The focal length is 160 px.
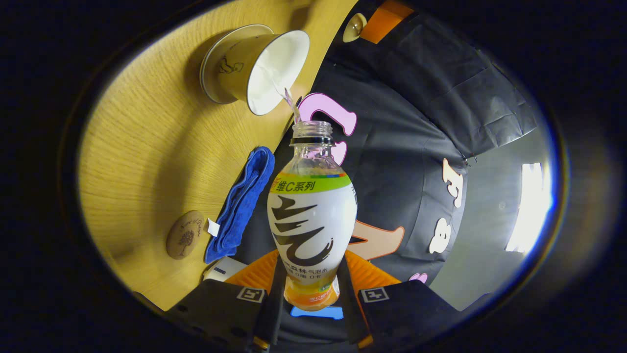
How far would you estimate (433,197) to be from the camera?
68.1 cm

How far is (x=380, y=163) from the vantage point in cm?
65.4

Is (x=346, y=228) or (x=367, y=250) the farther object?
(x=367, y=250)

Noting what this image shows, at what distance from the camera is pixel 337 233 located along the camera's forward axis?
0.081m

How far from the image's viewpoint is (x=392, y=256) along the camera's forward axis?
0.603 meters

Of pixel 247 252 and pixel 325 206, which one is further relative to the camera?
pixel 247 252

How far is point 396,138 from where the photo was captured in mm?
656

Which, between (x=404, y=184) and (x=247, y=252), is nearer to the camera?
(x=247, y=252)

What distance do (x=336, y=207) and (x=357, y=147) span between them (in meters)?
0.623

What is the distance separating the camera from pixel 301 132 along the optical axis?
0.090 m

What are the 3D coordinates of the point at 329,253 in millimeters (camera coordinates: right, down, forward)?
(9, 50, 83)

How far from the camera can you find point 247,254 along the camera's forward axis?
1.561 feet

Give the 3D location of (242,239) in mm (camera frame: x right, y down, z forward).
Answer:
(-264, 246, 487)

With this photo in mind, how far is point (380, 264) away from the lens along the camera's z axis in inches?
23.07

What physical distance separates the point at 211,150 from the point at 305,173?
187mm

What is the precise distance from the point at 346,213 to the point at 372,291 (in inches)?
2.24

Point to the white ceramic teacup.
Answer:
[267, 68]

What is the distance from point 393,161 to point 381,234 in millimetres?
380
